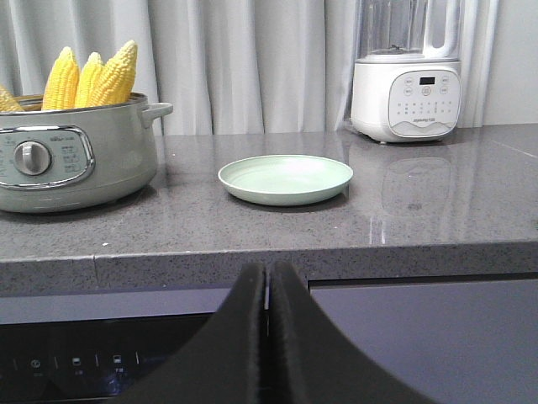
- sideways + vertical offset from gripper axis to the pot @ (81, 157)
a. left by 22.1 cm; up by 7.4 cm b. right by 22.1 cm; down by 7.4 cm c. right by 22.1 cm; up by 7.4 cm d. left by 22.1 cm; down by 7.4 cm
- d. left by 22.1 cm; down by 7.4 cm
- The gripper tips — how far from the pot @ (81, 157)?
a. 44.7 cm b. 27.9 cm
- a. 44.7 cm
